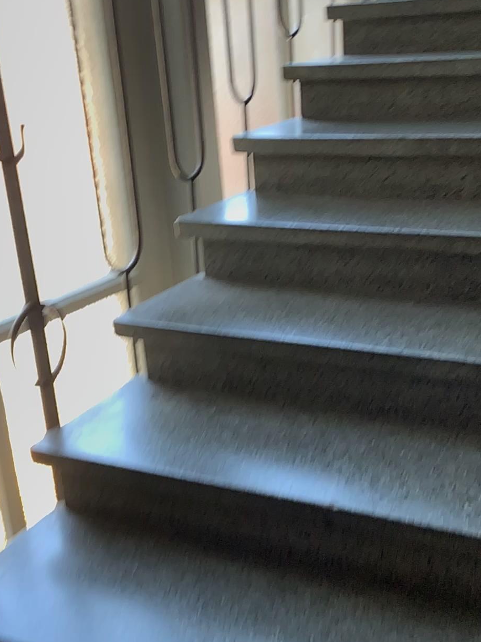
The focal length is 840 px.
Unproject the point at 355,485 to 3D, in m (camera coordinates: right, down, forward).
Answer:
(0.20, 0.29, 1.45)

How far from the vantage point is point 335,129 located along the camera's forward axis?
7.82 ft

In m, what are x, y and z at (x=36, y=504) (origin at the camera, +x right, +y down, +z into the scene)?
(-0.55, 0.50, 2.29)

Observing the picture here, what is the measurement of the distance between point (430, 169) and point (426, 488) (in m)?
0.91

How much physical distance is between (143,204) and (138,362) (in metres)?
0.79

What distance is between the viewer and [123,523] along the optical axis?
5.39 feet

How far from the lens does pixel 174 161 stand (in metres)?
2.57

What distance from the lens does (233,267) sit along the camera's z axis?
206 cm

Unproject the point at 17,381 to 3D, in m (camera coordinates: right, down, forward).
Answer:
(-0.56, 0.15, 2.14)

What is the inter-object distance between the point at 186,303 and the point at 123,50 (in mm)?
881

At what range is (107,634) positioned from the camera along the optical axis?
1376mm

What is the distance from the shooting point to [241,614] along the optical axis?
1389 mm

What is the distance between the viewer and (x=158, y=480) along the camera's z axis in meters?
1.56

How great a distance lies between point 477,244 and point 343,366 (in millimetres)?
410

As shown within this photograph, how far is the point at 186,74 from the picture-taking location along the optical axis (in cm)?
247

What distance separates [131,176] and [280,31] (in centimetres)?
63

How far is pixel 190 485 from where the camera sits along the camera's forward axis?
60.1 inches

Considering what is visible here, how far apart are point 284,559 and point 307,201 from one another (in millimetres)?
1041
